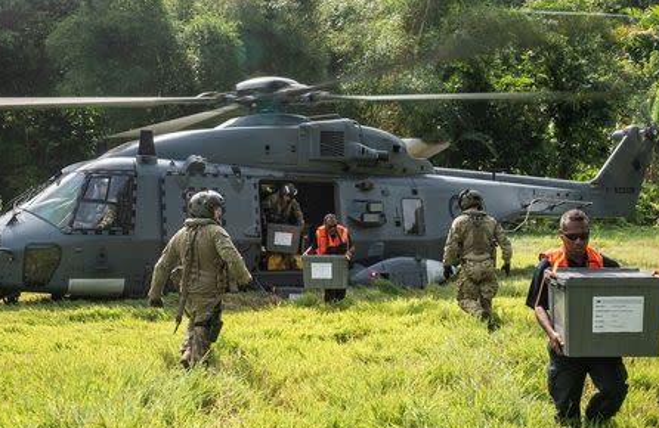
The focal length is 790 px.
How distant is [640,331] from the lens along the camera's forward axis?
383cm

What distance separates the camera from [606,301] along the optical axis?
3814 millimetres

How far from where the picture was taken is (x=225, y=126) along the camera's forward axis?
10060 millimetres

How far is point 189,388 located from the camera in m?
4.59

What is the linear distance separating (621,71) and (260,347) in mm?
26917

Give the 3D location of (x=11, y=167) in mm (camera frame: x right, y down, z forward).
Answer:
(-7963, -1163, 19459)

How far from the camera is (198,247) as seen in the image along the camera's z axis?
560cm

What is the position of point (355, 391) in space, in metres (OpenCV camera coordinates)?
(0.15, 1.04, 4.65)

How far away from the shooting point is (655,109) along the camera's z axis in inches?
1084

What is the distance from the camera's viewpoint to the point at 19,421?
12.7ft

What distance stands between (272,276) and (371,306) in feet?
6.44

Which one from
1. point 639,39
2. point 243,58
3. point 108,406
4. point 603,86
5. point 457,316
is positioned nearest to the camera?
point 108,406

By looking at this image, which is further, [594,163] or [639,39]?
[639,39]

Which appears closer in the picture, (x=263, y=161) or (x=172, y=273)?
(x=172, y=273)

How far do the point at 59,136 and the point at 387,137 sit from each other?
42.0 feet

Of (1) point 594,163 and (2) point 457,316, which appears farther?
(1) point 594,163

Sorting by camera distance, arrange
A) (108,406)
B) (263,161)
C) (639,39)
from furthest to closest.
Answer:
1. (639,39)
2. (263,161)
3. (108,406)

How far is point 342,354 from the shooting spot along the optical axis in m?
5.87

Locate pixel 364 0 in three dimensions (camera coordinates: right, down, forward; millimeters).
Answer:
(1175, -7293, 26921)

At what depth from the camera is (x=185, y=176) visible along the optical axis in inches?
366

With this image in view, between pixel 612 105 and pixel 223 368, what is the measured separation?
23642mm

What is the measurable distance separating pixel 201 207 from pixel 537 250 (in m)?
11.5

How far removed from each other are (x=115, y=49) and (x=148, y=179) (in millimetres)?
11145
